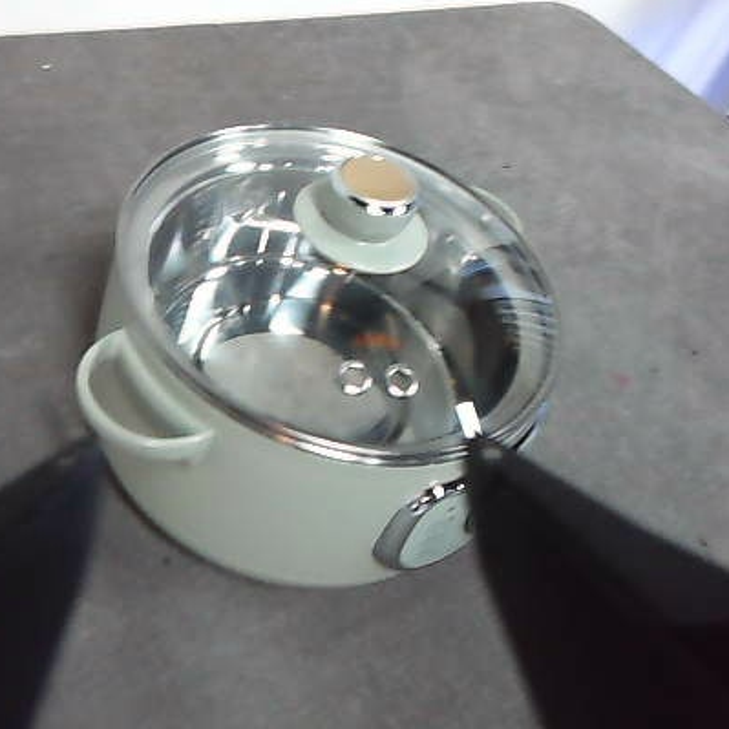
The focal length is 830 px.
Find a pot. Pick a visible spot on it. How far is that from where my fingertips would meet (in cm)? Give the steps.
Where the fingertips would meet: at (281, 458), depth: about 13.3 cm
Pot: at (234, 492), depth: about 37.8 cm
Ahead = object depth - fingertip depth = 37.8 - 13.3 = 24.5 cm
Right of the fingertips: about -2.2 cm
Down from the fingertips: about 6.5 cm
Distance = sqrt(ahead^2 + right^2 + down^2) = sqrt(24.5^2 + (-2.2)^2 + 6.5^2) = 25.4 cm
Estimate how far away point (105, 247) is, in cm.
60.4
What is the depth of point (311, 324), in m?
0.56
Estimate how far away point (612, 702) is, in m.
0.09
